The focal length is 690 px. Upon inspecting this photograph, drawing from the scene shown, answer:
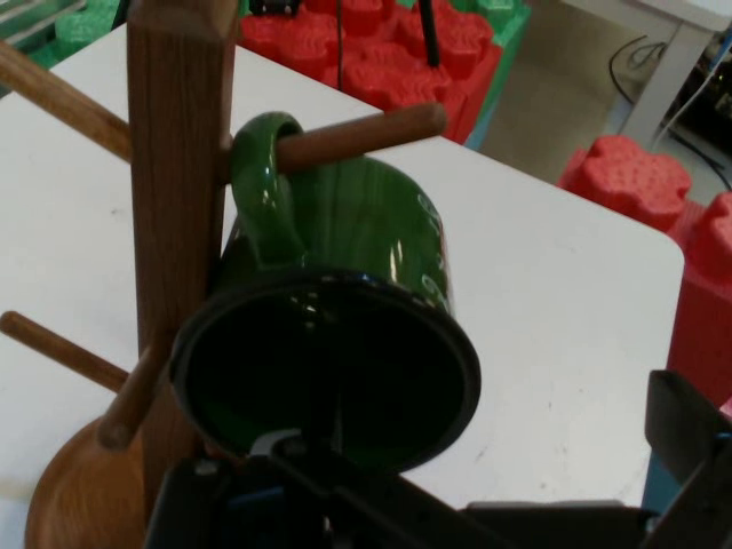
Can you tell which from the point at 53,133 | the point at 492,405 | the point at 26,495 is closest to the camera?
the point at 26,495

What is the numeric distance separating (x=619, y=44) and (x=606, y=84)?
0.829 ft

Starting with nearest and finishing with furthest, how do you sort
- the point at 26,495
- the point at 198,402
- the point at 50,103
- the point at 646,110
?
the point at 50,103 → the point at 198,402 → the point at 26,495 → the point at 646,110

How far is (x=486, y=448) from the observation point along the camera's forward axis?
0.462 meters

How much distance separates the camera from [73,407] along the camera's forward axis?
43.0cm

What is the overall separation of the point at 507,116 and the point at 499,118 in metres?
0.028

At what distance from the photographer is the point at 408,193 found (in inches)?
8.44

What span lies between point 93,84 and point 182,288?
50.9 cm

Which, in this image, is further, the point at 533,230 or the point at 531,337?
the point at 533,230

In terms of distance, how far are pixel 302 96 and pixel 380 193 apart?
0.514m

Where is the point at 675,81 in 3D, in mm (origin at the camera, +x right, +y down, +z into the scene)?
(481, -300, 1090)

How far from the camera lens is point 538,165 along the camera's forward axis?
5.188ft

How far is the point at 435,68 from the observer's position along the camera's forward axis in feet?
2.838

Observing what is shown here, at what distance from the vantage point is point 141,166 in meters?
0.177

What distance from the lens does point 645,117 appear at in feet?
3.721

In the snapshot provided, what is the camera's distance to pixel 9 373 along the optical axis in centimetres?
43.7

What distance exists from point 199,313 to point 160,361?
0.040 m

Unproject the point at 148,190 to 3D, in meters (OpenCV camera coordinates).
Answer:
(-0.057, -0.022, 0.182)

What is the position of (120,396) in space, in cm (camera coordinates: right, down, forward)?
(-6.6, 3.3, 18.7)

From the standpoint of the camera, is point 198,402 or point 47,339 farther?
point 47,339

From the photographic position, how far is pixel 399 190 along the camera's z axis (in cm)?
21.1

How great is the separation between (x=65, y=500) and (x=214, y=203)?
0.873 ft

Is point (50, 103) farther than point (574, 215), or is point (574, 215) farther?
point (574, 215)
